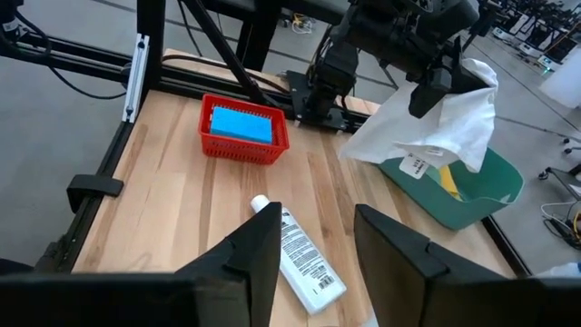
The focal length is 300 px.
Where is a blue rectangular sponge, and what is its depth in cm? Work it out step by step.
Location: (234, 123)
Endpoints: (212, 119), (272, 130)
Size in the image = sqrt((272 - 212)^2 + (130 - 119)^2) = 61 px
Physical size ≈ 10.4 cm
Depth = focal length * physical size / size in the image = 300 * 10.4 / 61 = 51.1 cm
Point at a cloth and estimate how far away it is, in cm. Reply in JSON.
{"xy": [445, 137], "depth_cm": 38.7}
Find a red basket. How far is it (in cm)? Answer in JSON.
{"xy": [222, 146], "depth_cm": 49.2}
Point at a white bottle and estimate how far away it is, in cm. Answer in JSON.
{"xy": [318, 286], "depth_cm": 37.3}
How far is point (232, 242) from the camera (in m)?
0.073
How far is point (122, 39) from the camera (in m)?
2.154
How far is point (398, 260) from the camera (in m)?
0.070
